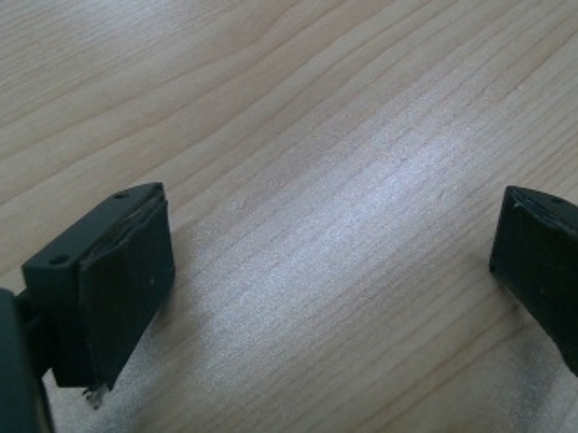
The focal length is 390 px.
Which is nearer to the camera, would you say: the spot at pixel <215, 49> or the spot at pixel <495, 376>? Tell me briefly. -> The spot at pixel <495, 376> is closest.
Give me the depth of the spot at pixel <244, 35>. Answer in cm. Tell me briefly. -> Its depth is about 13.6cm.
Check: the spot at pixel <2, 139> nearer than 4.8cm to camera? -> no
Find the distance between the spot at pixel <495, 376> and the spot at pixel <215, 49>. Answer in cm. Tell me briefly. -> Best guess: 12.7cm.
Please report the distance between the lens and the spot at pixel <539, 128>. Answer in cm. Tell me briefly. -> Looks like 11.8cm.
How far apart are the spot at pixel <194, 134> and the spot at pixel <2, 139> in real space, point to point (cm)? Tell me briefly. -> Somewhere around 5.7cm.
